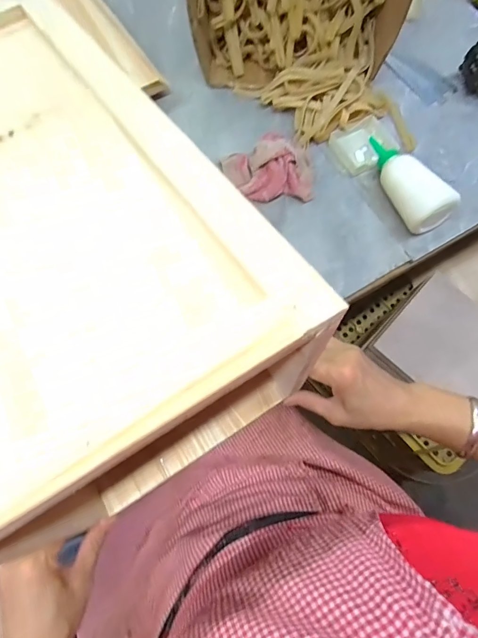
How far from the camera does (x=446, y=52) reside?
67.5cm

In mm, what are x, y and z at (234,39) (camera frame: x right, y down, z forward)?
(-6, -416, 544)

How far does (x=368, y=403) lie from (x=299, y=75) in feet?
1.516

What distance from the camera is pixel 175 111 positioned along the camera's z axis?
567 mm

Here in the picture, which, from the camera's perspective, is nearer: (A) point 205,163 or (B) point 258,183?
(A) point 205,163

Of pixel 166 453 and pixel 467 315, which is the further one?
pixel 467 315

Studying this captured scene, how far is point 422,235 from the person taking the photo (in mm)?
494

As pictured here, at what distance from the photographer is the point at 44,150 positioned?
26.8cm

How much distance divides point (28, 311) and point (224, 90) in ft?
1.670

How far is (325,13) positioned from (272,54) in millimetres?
87

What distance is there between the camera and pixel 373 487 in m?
0.410

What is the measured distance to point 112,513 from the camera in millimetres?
376

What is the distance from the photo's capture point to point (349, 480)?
0.410 metres

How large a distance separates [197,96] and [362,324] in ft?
1.893

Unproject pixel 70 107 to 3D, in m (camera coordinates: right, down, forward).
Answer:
(-0.129, -0.161, 0.279)

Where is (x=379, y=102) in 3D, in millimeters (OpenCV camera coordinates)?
(208, -320, 540)

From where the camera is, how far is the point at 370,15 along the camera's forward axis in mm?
523

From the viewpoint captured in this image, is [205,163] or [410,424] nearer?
[205,163]

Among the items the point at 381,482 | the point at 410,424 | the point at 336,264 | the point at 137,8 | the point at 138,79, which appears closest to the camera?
the point at 410,424

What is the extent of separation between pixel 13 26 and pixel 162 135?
0.704ft

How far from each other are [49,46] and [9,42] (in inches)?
1.74

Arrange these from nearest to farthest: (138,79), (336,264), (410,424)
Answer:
(410,424)
(336,264)
(138,79)

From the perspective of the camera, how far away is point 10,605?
29.9 cm
